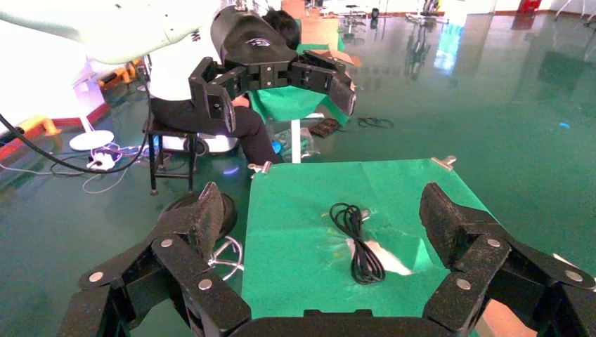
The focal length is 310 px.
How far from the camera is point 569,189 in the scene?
154.1 centimetres

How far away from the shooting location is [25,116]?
197.3cm

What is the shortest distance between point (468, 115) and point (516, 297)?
2478 mm

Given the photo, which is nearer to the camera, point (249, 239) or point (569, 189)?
point (249, 239)

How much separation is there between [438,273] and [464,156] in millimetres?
1406

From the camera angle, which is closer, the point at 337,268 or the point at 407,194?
the point at 337,268

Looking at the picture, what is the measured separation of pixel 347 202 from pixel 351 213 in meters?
0.05

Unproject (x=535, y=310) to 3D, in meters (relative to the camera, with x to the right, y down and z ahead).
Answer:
(0.071, 0.042, 0.091)

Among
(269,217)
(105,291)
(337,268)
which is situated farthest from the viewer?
(269,217)

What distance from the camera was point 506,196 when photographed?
1508mm

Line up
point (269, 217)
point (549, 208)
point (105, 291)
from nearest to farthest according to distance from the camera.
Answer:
point (105, 291), point (269, 217), point (549, 208)

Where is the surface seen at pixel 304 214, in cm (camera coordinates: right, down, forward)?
(1.2, 10.6, 76.1)

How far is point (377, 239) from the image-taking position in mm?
688

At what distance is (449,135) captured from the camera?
6.547 feet

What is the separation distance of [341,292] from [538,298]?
1.719ft

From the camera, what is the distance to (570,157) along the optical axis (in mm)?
1777

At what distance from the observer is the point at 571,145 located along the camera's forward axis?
1881 mm

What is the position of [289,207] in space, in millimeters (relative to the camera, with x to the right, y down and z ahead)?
(-28, 91, 786)

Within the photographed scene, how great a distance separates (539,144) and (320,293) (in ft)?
6.58

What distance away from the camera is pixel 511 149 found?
1.85m

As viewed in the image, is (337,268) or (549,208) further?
(549,208)

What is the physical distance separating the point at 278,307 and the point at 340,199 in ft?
1.12

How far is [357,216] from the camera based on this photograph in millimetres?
739
